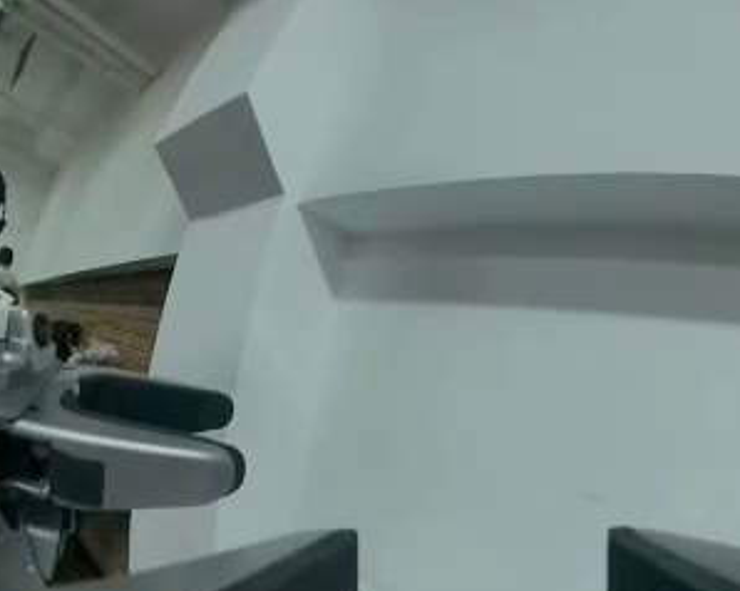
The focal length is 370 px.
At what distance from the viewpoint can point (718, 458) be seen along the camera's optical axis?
354 millimetres

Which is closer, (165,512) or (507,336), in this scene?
(507,336)

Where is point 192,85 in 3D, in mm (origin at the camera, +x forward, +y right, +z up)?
(939, -484, 552)

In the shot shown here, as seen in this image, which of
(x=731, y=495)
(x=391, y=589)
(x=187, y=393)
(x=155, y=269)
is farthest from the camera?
(x=155, y=269)

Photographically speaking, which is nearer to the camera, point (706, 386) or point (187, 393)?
point (187, 393)

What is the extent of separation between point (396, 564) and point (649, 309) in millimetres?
640

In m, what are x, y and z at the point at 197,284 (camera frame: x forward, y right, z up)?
(0.868, -0.399, 0.031)

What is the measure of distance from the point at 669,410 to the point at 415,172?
564mm

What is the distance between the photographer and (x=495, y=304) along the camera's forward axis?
64.5 cm

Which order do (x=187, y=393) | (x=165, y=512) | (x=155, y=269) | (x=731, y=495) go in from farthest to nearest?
(x=155, y=269)
(x=165, y=512)
(x=731, y=495)
(x=187, y=393)

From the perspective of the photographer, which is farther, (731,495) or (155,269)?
(155,269)

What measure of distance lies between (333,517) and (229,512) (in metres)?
0.205

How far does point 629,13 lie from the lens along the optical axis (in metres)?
0.500

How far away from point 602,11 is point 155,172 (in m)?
1.694

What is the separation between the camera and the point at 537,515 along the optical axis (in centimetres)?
48.1

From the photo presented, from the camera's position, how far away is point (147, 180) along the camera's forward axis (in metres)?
1.605

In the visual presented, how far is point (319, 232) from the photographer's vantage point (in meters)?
0.833

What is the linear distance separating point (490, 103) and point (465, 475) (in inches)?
25.33

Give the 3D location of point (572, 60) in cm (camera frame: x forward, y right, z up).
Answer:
(53.0, 31.9, 41.5)

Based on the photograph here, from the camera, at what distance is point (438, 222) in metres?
0.734

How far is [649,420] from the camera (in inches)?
17.06

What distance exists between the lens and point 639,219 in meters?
0.510

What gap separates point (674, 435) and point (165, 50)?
11.375ft
